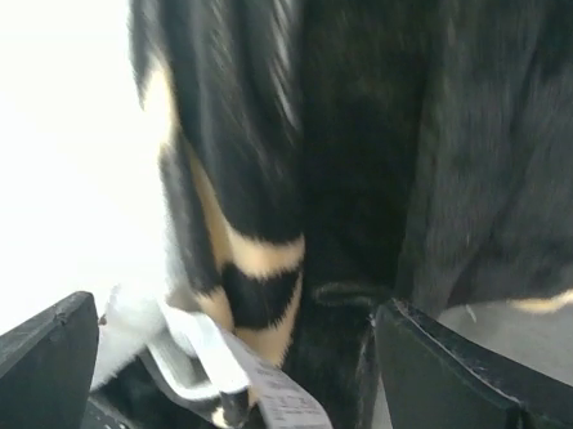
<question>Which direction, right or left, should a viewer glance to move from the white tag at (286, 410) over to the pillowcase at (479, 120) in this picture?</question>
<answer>Right</answer>
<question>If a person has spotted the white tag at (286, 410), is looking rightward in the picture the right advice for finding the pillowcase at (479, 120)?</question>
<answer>Yes</answer>
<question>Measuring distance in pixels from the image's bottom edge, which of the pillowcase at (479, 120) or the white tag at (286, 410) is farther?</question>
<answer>The pillowcase</answer>
